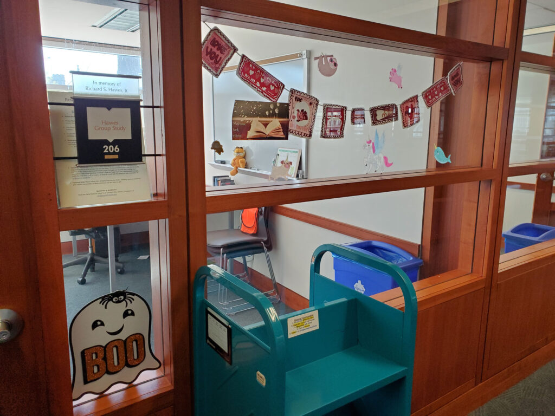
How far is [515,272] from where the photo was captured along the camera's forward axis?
2246 millimetres

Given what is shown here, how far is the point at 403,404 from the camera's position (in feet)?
4.19

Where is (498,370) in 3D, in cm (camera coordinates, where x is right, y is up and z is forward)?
(122, -89, 229)

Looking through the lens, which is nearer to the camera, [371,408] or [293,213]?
[371,408]

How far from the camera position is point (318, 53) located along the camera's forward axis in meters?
1.71

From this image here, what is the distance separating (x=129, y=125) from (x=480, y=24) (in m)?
1.77

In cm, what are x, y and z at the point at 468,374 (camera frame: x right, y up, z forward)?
(97, -85, 213)

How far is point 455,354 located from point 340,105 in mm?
1335

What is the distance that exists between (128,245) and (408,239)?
1661 mm

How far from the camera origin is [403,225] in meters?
2.38

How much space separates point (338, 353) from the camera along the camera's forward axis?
1398 millimetres

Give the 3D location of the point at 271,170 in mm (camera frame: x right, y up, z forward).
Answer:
(-22, 143, 1583)

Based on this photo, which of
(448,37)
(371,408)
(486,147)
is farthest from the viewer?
(486,147)

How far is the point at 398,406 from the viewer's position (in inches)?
51.0

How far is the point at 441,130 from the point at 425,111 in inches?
5.7

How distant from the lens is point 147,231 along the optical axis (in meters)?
1.21

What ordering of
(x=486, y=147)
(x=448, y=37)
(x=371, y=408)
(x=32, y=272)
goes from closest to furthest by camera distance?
(x=32, y=272)
(x=371, y=408)
(x=448, y=37)
(x=486, y=147)

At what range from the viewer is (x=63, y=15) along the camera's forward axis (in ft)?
3.28

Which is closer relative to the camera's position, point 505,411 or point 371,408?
point 371,408

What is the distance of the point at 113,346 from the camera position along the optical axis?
1120 mm

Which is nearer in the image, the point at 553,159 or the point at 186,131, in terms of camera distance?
the point at 186,131

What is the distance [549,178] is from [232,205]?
2535 mm

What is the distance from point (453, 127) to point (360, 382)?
4.75ft
